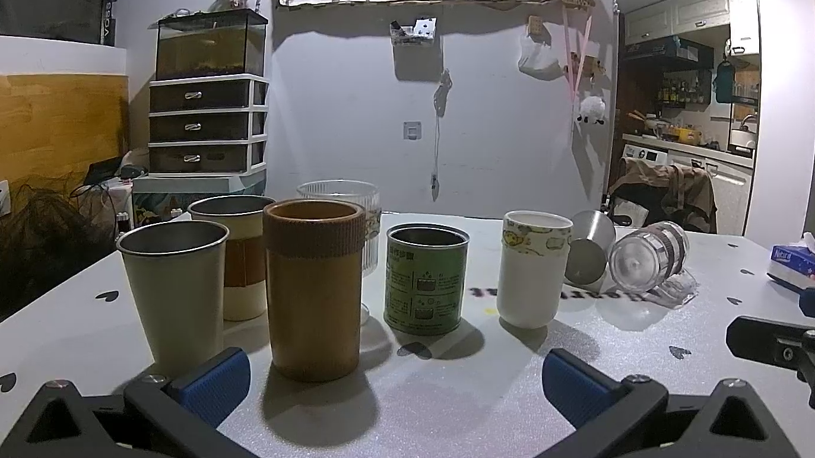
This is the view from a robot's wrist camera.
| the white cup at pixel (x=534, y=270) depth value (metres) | 0.374 |
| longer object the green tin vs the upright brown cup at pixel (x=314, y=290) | upright brown cup |
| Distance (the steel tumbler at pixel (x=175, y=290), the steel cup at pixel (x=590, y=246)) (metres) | 0.439 |
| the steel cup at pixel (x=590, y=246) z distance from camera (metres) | 0.491 |
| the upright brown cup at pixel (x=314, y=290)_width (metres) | 0.066 |
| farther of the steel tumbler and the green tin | green tin |
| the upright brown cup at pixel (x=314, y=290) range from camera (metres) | 0.291 |
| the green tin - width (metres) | 0.069 |
